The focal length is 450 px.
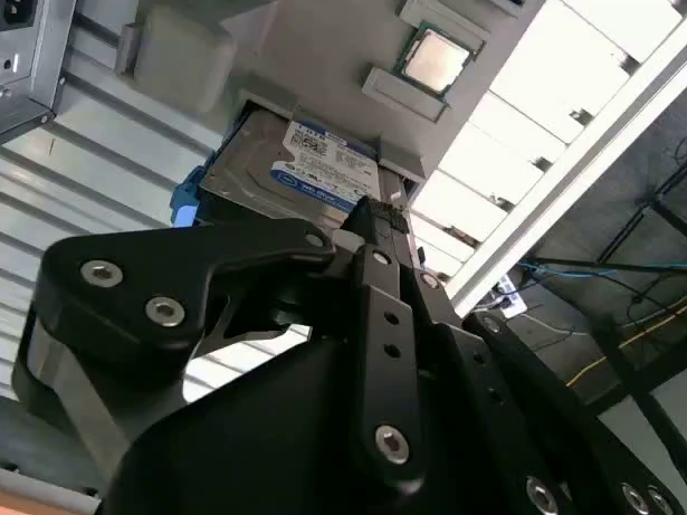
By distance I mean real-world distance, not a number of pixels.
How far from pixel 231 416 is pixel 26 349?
0.140 feet

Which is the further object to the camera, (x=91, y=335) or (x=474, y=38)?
(x=474, y=38)

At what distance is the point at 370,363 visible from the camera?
0.254ft

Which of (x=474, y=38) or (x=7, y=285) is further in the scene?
(x=7, y=285)

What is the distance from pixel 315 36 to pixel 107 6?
132 millimetres

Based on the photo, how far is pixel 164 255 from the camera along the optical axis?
8.3 cm

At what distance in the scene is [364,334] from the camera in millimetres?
85

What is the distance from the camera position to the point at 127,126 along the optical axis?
317mm

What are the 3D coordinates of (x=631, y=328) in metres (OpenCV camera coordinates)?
(0.948, 0.235, 1.439)

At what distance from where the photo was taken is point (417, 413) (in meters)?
0.072

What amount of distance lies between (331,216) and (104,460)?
0.479 feet

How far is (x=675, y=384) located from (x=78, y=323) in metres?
1.821

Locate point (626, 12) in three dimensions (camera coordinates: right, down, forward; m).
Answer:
(0.174, -0.151, 0.267)

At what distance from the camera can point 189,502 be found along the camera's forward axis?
0.052m

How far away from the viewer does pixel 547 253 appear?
1.319 meters

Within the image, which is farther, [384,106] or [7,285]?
[7,285]

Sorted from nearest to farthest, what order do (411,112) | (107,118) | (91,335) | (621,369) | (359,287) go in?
1. (91,335)
2. (359,287)
3. (411,112)
4. (107,118)
5. (621,369)

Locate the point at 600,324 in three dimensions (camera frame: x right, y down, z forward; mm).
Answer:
(838, 218, 1431)

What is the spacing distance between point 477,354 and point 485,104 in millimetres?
250

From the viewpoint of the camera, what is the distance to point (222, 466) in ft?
0.191

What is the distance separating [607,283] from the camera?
1342 mm

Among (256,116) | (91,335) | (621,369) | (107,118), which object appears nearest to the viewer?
(91,335)

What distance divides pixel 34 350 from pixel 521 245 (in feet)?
1.139
